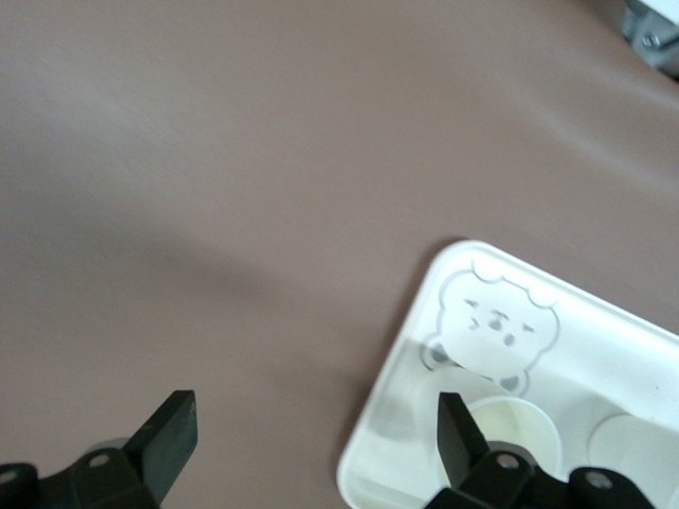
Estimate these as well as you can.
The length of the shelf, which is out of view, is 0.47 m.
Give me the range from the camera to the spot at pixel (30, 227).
27.6 cm
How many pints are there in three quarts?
Six pints
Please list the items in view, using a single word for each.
Tray, gripper, cups, surface
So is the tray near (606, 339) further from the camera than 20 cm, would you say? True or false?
true
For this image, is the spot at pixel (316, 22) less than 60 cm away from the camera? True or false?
true
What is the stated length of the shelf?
0.47 m
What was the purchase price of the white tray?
The photo cannot show that.
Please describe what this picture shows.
A black two-fingered gripper is positioned above a brownish surface, near a white tray that bears a cartoon animal drawing and holds pale, round, cup-like objects.
